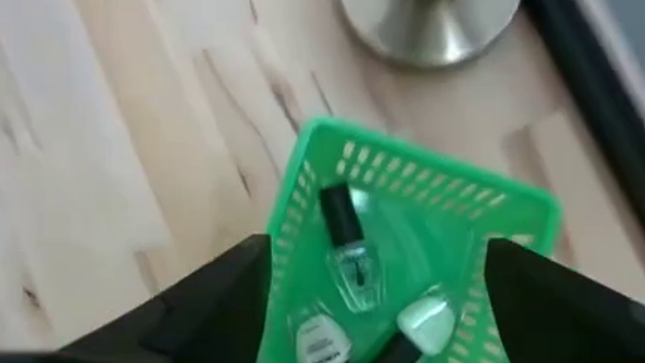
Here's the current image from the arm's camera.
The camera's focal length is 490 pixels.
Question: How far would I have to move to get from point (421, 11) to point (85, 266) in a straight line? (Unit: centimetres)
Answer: 21.2 cm

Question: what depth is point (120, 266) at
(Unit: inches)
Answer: 9.6 in

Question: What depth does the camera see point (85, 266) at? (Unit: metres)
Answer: 0.243 m

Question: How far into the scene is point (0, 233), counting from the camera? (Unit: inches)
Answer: 9.6 in

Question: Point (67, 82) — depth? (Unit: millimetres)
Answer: 255 mm

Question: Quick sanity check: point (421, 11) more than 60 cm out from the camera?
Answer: no

